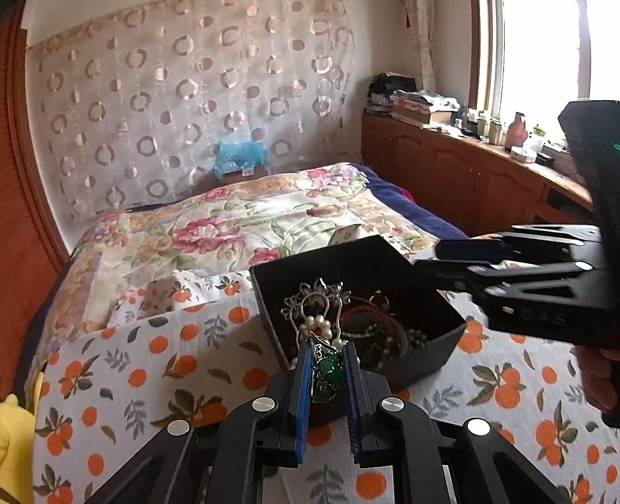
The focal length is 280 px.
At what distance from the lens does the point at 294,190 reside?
1.25m

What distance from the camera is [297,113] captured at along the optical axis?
1.86m

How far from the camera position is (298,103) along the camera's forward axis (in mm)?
1822

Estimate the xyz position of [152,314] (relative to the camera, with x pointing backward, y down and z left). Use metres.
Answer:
(-0.559, 0.133, 0.365)

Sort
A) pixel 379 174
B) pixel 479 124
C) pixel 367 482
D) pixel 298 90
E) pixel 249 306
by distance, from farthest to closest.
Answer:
pixel 379 174
pixel 298 90
pixel 479 124
pixel 249 306
pixel 367 482

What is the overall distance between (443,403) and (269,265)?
7.18 inches

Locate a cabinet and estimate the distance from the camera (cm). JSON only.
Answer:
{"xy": [464, 172], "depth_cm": 132.1}

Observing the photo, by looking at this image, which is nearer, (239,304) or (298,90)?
(239,304)

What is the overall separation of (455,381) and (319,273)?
0.15m

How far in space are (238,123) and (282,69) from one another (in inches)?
19.56

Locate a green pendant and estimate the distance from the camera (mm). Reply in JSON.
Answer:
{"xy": [328, 372], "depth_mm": 113}

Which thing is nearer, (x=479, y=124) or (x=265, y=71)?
(x=479, y=124)

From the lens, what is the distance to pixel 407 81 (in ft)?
5.69

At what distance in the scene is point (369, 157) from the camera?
6.997ft

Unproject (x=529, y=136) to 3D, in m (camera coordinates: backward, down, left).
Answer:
(-1.079, -0.679, -1.175)

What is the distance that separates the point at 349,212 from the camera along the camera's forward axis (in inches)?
41.75

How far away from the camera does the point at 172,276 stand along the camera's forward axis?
0.57 meters

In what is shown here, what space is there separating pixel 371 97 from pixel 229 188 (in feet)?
4.70

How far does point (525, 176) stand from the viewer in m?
0.96
